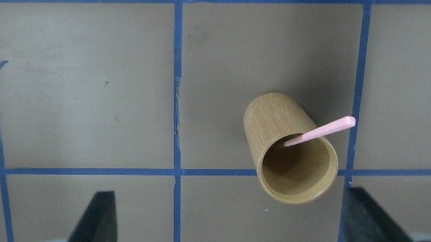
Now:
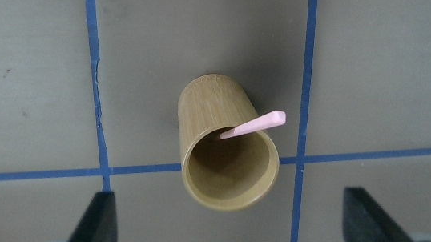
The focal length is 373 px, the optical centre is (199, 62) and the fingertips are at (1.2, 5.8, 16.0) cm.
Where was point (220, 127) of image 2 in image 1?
[291, 133]
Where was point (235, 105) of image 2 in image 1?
[300, 117]
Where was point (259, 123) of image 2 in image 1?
[331, 127]
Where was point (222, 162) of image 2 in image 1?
[284, 166]
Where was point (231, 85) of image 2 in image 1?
[293, 102]
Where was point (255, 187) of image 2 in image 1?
[317, 186]
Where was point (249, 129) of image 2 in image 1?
[319, 133]
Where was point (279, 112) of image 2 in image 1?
[352, 118]
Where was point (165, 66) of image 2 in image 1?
[235, 84]
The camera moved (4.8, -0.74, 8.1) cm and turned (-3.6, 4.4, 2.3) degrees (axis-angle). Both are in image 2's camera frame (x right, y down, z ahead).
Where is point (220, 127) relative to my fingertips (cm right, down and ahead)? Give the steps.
Same point in image 1: (291, 133)
Lens distortion: small
Without the rotation = (291, 133) rotated by (3.6, -4.4, -2.3) degrees = (263, 105)
Parallax in x = 263 - 220 = 43 px
Pixels from centre = 263 - 199 = 64 px
Depth = (focal length * move right - pixels from centre * move ahead) / parallax = (373 * 4.8 - 64 * 8.1) / 43 = (1790.4 - 518.4) / 43 = 1272 / 43 = 29.6 cm
Right of the camera = (x - centre x) * depth / focal length = (220 - 199) * 29.6 / 373 = 1.7 cm
Down from the camera = (y - centre y) * depth / focal length = (127 - 62) * 29.6 / 373 = 5.2 cm
From the fingertips = (right, down, depth) - fingertips = (1.7, 5.2, 29.6) - (1.2, 5.8, 16.0) = (0.5, -0.6, 13.6) cm
Between the fingers? no
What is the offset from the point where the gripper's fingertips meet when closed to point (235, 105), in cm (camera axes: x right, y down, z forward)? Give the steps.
Same point in image 1: (300, 117)
Lens distortion: small
Without the rotation = (300, 117) rotated by (3.6, -4.4, -2.3) degrees = (271, 89)
Parallax in x = 271 - 235 = 36 px
Pixels from centre = 271 - 199 = 72 px
Depth = (focal length * move right - pixels from centre * move ahead) / parallax = (373 * 4.8 - 72 * 8.1) / 36 = (1790.4 - 583.2) / 36 = 1207.2 / 36 = 33.5 cm
Right of the camera = (x - centre x) * depth / focal length = (235 - 199) * 33.5 / 373 = 3.2 cm
Down from the camera = (y - centre y) * depth / focal length = (105 - 62) * 33.5 / 373 = 3.9 cm
From the fingertips = (right, down, depth) - fingertips = (3.2, 3.9, 33.5) - (1.2, 5.8, 16.0) = (2.0, -1.9, 17.5) cm
Between the fingers? no
